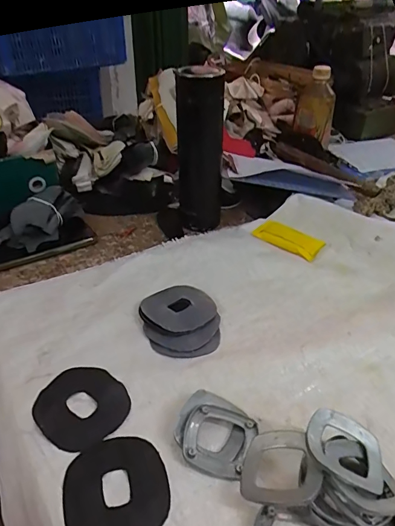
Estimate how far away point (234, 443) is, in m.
0.348
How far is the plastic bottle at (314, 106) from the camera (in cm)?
80.2
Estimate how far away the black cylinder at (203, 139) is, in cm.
59.9
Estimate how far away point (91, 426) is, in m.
0.370
